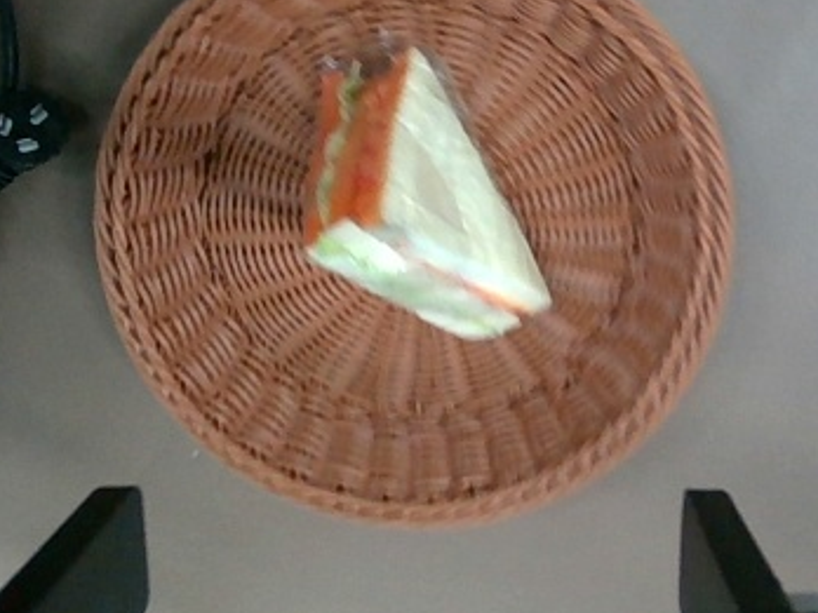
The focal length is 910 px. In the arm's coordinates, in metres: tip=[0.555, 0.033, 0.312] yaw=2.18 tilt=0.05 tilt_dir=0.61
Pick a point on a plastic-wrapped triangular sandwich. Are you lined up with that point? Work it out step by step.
Plastic-wrapped triangular sandwich: pixel (412, 219)
Spot straight below the gripper: (454, 226)
Offset right in the picture ≈ -0.016 m
Offset up in the picture ≈ 0.009 m
Picture right, in the arm's axes = (cos(yaw), sin(yaw)) = (cos(2.18), sin(2.18)) = (-0.572, 0.820)
Picture up, in the arm's axes = (-sin(yaw), cos(yaw)) = (-0.820, -0.572)
Move = offset right × picture right + offset up × picture up = -0.016 × (-0.572, 0.820) + 0.009 × (-0.820, -0.572) = (0.002, -0.018) m
Target = tip + move = (0.555, 0.033) + (0.002, -0.018) = (0.557, 0.015) m
Distance to move = √(0.002² + (-0.018)²) = 0.018 m
Lined up (within 0.02 m)? 0.018 < 0.02, so yes
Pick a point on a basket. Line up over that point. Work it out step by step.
Basket: pixel (370, 414)
Spot straight below the gripper: (454, 226)
Offset right in the picture ≈ -0.050 m
Offset up in the picture ≈ -0.122 m
Picture right, in the arm's axes = (cos(yaw), sin(yaw)) = (cos(2.18), sin(2.18)) = (-0.572, 0.820)
Picture up, in the arm's axes = (-sin(yaw), cos(yaw)) = (-0.820, -0.572)
Move = offset right × picture right + offset up × picture up = -0.050 × (-0.572, 0.820) + (-0.122) × (-0.820, -0.572) = (0.129, 0.029) m
Target = tip + move = (0.555, 0.033) + (0.129, 0.029) = (0.684, 0.062) m
Distance to move = √(0.129² + 0.029²) = 0.132 m
Lined up already (within 0.02 m)? 0.132 ≥ 0.02, so no
